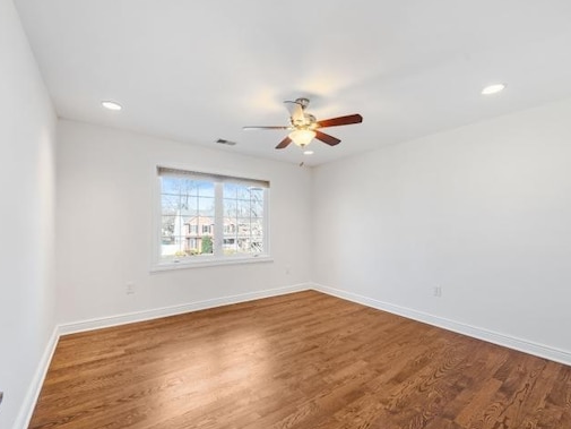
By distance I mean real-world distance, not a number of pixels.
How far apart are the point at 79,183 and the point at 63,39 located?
1825mm

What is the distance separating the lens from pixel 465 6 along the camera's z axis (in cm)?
152

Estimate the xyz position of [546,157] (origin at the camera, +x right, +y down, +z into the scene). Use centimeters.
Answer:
(245, -52, 261)

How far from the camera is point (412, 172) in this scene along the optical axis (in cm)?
372

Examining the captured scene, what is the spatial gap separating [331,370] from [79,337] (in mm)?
2646

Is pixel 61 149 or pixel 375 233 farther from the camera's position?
pixel 375 233

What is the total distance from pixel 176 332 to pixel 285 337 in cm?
124

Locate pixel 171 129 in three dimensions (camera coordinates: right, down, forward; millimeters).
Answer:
(-1370, -1011, 3462)

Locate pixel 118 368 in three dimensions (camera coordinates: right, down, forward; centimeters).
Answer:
(-141, 131, 238)

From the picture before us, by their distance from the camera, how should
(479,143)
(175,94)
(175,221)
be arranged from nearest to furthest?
(175,94), (479,143), (175,221)

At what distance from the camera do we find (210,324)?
3434 mm

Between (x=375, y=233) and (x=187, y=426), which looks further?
(x=375, y=233)

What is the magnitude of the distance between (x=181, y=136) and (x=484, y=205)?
368 cm

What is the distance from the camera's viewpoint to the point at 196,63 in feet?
6.87

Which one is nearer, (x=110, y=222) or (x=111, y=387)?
(x=111, y=387)

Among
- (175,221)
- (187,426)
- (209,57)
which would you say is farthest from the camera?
(175,221)

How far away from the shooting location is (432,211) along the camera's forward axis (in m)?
3.49

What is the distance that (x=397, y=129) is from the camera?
3.36 m

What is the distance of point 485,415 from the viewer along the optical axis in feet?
5.84

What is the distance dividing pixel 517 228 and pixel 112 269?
14.6 feet

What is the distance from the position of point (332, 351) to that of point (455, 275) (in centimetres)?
173

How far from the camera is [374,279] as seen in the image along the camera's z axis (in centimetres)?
415

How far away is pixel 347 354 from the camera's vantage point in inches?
103
